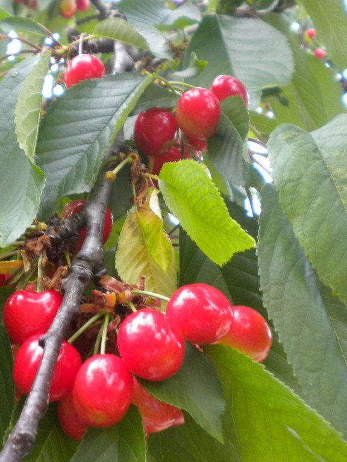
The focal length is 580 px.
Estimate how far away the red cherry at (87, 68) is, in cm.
31.0
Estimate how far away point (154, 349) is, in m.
0.18
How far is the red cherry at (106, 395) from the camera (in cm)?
18.1
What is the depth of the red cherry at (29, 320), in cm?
21.1
